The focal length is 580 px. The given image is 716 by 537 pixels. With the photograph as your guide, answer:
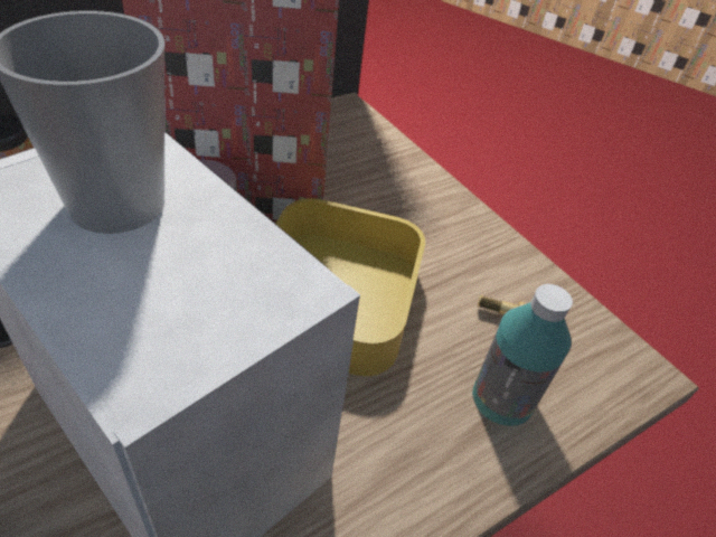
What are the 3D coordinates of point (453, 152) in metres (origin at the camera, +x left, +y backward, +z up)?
(-0.350, -2.156, 0.424)

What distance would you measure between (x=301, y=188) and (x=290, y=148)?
0.188 ft

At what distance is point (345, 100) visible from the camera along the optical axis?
38.93 inches

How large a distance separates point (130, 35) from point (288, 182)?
0.36 metres

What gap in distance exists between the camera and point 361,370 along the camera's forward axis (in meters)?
0.59

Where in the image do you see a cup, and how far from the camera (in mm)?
[92,119], 299 mm

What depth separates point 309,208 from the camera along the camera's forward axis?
2.318ft

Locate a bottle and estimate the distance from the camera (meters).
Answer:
(524, 357), 0.502 meters

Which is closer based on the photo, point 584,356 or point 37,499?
point 37,499

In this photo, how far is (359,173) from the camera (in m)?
0.84

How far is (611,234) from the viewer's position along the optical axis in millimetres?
1907

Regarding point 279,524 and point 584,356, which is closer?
point 279,524

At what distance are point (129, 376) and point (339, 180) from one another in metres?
0.57

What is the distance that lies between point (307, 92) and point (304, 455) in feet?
1.21

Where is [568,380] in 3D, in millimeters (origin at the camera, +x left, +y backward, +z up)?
(-220, -620, -117)

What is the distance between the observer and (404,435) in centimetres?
55.3

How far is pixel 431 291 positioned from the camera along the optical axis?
691 mm

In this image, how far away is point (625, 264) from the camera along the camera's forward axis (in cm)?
180.9
